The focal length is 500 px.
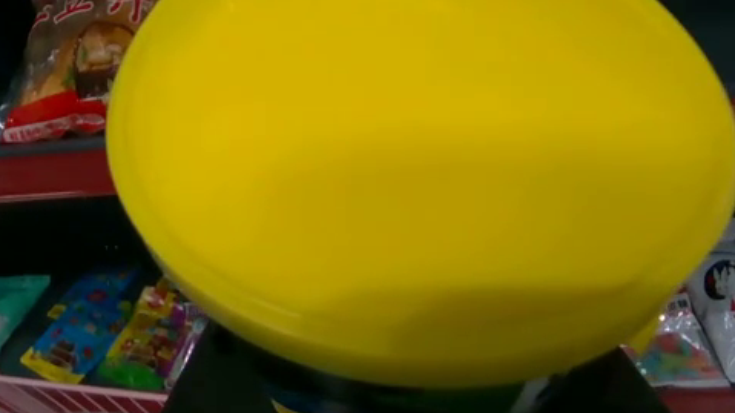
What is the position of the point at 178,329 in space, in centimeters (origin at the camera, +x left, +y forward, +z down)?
(29.8, 77.4, 19.5)

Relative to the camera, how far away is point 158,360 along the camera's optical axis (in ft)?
2.43

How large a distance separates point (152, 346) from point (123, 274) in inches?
7.10

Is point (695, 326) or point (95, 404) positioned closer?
point (95, 404)

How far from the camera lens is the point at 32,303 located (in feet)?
2.89

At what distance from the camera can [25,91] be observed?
0.47m

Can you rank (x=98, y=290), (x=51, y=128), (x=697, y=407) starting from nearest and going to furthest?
1. (x=51, y=128)
2. (x=697, y=407)
3. (x=98, y=290)

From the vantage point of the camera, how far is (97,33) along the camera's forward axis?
45.7 cm

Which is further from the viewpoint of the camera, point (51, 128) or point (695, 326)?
point (695, 326)

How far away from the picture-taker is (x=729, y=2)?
19.44 inches

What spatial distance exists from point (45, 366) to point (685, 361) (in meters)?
0.93

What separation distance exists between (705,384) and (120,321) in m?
0.85

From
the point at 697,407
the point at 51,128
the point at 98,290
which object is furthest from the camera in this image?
the point at 98,290

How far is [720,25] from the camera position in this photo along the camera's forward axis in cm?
46.4

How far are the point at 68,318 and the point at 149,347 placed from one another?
0.608ft

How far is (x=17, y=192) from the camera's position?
45.6 cm

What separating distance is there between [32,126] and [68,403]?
280mm

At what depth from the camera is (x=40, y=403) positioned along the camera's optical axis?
0.50m

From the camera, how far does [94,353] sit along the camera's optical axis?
777 millimetres

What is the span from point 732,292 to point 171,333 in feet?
2.63

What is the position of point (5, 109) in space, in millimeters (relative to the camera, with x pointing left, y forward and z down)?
(350, 473, -94)

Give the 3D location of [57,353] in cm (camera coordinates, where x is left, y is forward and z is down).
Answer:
(50.1, 78.2, 23.9)
